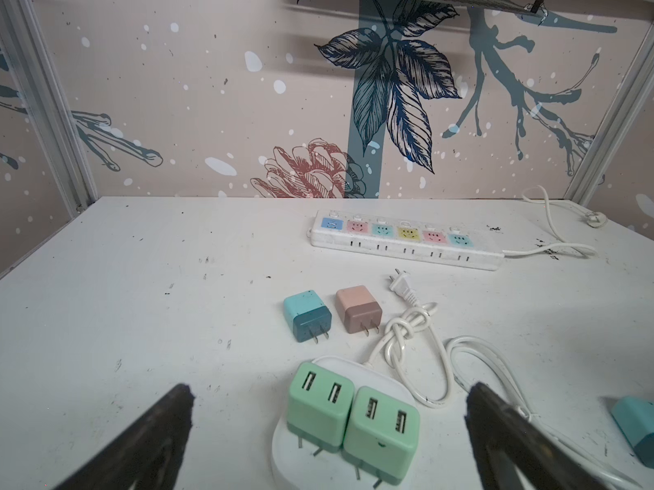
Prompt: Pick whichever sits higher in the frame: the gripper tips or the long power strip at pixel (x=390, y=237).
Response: the long power strip at pixel (x=390, y=237)

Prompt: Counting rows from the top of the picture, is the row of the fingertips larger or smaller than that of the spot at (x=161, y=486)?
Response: smaller

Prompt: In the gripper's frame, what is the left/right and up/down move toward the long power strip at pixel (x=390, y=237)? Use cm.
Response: right by 10.6 centimeters, down by 10.7 centimeters

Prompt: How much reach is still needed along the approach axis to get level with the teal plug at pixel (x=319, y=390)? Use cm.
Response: 5.6 centimeters

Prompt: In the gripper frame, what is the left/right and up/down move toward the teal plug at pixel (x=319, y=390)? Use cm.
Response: left by 0.4 centimeters, down by 7.3 centimeters

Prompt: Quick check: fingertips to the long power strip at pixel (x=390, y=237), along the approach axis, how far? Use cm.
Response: 33.1 centimeters

